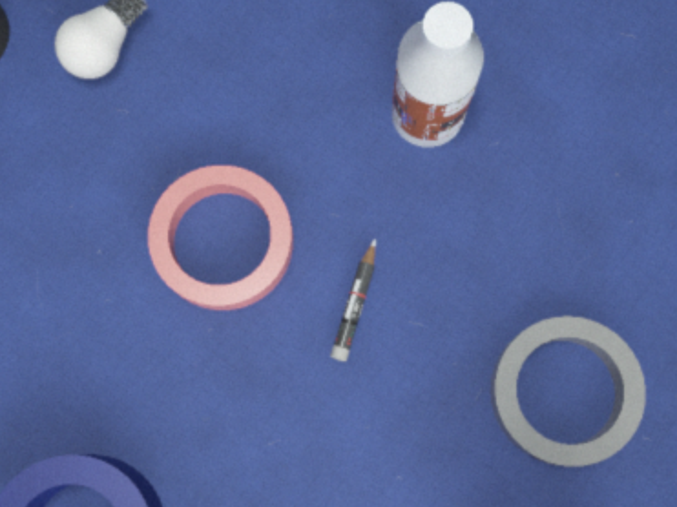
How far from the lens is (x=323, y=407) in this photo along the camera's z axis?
675 mm

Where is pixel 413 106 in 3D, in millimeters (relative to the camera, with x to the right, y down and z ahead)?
(52, -101, 645)

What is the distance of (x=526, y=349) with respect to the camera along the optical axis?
65.8 centimetres

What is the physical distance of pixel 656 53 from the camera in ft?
2.386

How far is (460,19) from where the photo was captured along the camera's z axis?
1.884ft

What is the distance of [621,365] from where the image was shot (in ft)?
2.148

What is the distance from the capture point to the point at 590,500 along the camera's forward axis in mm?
659

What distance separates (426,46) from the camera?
22.99 inches

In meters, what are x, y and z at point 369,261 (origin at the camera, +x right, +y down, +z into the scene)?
(0.023, 0.006, 0.685)

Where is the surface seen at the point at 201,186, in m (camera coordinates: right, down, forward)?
(-0.101, -0.049, 0.685)

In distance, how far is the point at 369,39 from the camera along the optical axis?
0.733 m

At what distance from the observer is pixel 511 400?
651 millimetres
